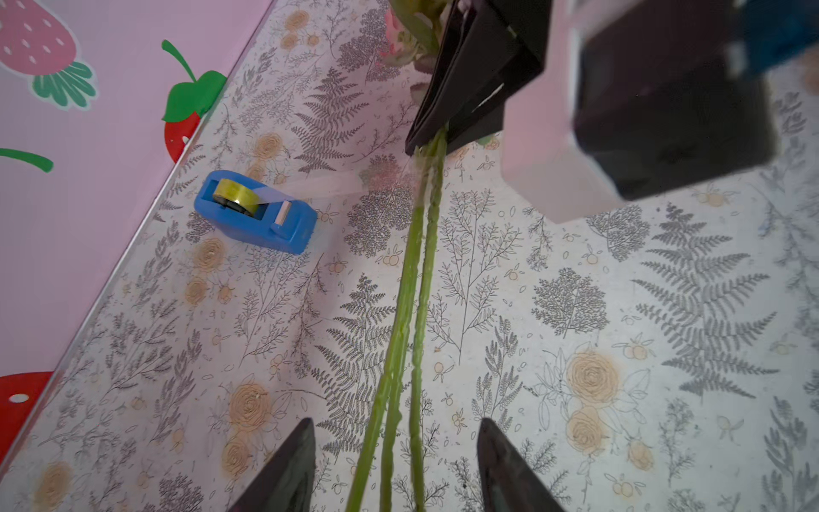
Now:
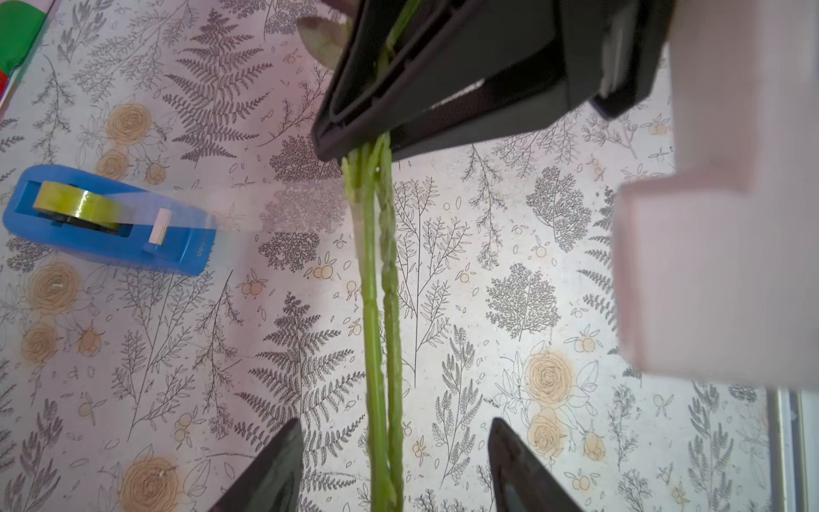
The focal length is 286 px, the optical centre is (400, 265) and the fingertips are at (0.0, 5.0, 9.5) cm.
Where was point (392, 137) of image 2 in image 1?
[446, 135]
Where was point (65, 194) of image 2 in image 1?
[232, 187]
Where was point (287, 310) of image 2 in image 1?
[360, 287]
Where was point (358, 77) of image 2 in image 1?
[431, 95]
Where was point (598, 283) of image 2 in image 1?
[654, 294]
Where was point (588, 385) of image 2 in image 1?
[636, 392]
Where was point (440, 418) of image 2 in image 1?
[480, 396]
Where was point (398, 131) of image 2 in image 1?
[451, 131]
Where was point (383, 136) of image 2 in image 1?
[440, 133]
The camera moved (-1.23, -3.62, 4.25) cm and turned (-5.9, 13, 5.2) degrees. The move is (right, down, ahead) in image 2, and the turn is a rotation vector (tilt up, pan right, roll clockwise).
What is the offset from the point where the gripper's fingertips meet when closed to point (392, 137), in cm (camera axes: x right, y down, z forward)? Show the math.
Same point in image 1: (446, 135)
Lens distortion: small, but non-square pixels can throw off triangulation
Depth ≈ 10.0 cm
Right of the camera ≈ -0.3 cm
Down from the camera ≈ -4.2 cm
From the fingertips = (right, down, depth) - fingertips = (-0.3, -4.2, 10.0) - (0.0, 5.0, 9.5) = (-0.3, -9.2, 0.5) cm
Between the fingers? no
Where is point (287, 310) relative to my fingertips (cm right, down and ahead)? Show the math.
Same point in image 1: (360, 287)
Lens distortion: small
Corrected for the turn = (360, 287) rotated by (5.9, -13, -5.2) degrees = (292, 265)
Parallax in y = 265 - 310 = -45 px
Pixels from centre = 265 - 265 = 0 px
Depth = (focal length * move down - pixels from centre * move ahead) / parallax = (286 * (-3.62) - 0 * 4.25) / (-45) = (-1035.32 - 0) / (-45) = -1035.32 / (-45) = 23.0 cm
Right of the camera ≈ -9.0 cm
Down from the camera ≈ 3.4 cm
From the fingertips = (right, down, depth) - fingertips = (-9.0, 3.4, 23.0) - (0.0, 5.0, 9.5) = (-9.0, -1.6, 13.5) cm
Between the fingers? no
